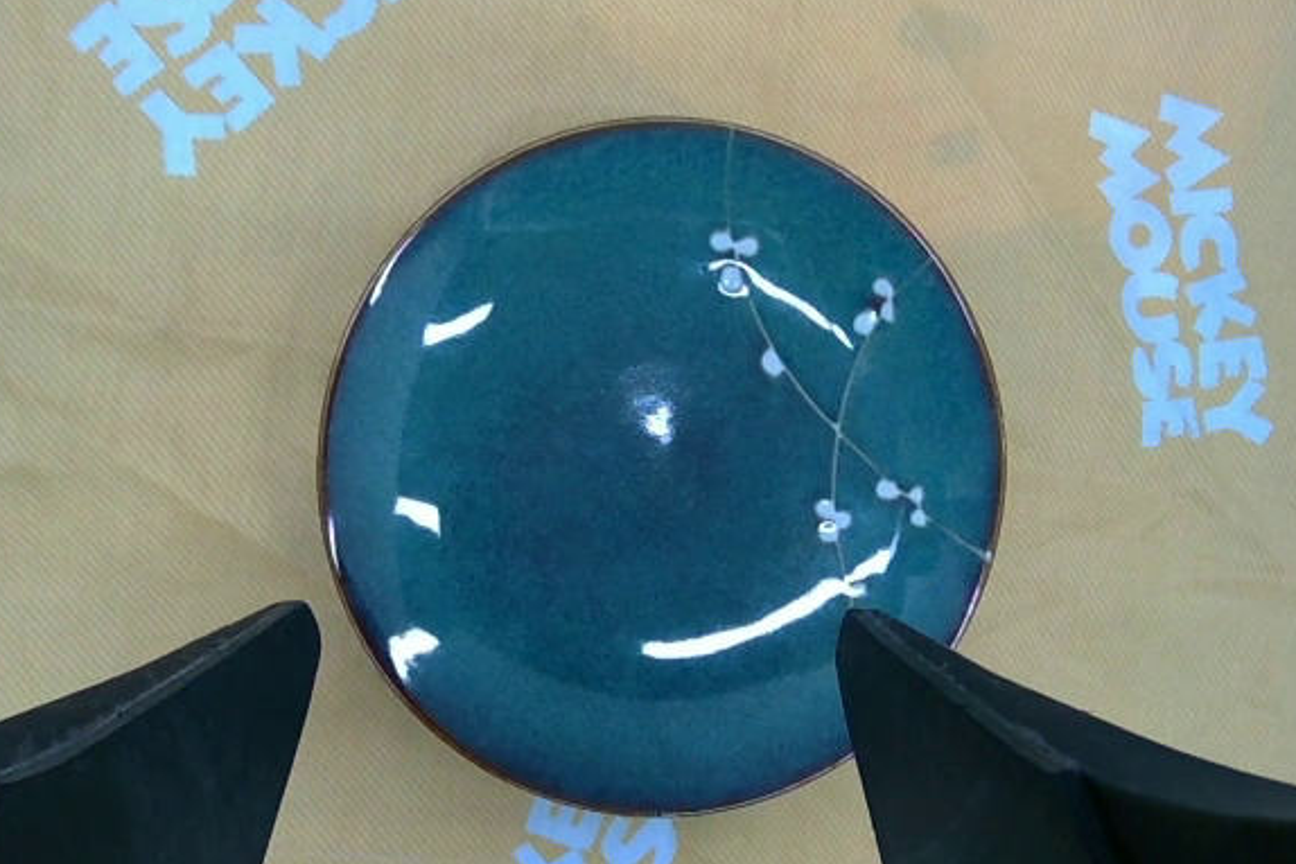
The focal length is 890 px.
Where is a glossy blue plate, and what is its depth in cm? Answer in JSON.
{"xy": [655, 456], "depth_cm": 28.8}
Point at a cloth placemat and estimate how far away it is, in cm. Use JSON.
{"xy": [100, 375], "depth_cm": 26.7}
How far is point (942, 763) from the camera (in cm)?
10.4
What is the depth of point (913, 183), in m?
0.298
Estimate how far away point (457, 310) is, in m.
0.264
